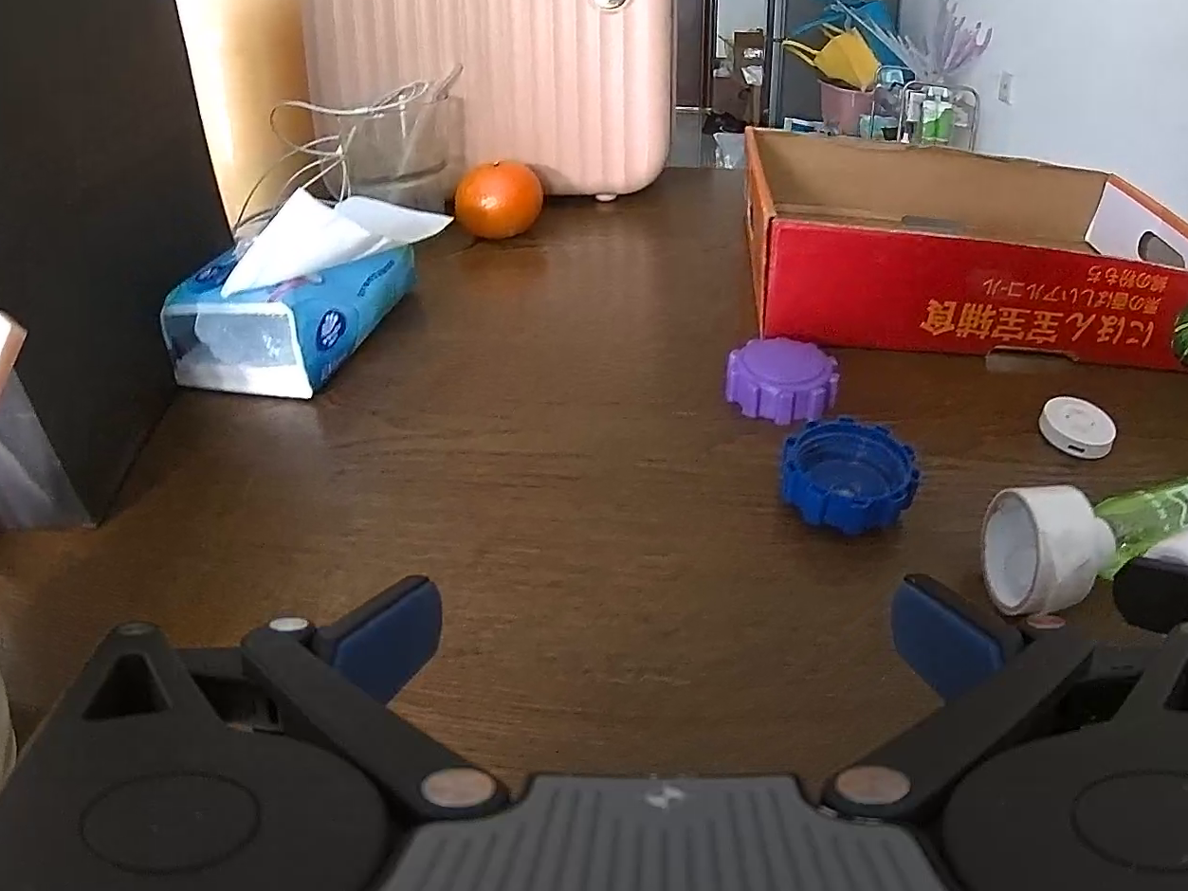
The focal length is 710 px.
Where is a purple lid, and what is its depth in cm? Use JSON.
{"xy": [782, 380], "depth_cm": 31.9}
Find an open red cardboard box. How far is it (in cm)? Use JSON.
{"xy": [958, 293], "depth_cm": 35.1}
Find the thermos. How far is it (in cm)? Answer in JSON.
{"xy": [246, 51], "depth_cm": 47.8}
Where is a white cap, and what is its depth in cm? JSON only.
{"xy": [1052, 544], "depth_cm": 20.0}
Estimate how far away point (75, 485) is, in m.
0.229
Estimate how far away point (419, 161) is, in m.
0.482
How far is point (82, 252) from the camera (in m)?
0.244
